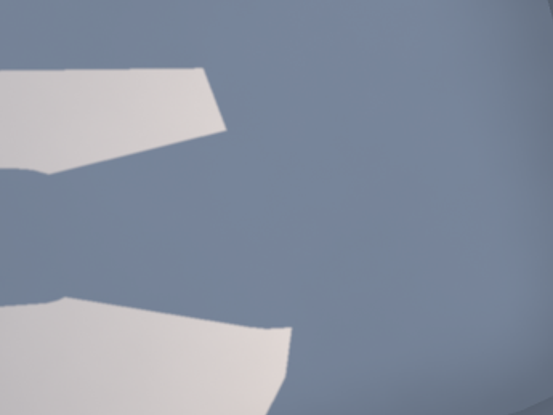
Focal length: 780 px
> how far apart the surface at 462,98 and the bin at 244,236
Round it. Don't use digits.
four inches
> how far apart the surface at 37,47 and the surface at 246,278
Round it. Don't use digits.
four inches
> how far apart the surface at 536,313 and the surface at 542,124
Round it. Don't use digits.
three inches
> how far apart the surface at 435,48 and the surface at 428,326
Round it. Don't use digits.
four inches
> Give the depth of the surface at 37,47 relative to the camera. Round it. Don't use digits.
eleven inches
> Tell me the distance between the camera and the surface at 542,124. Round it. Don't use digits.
eleven inches
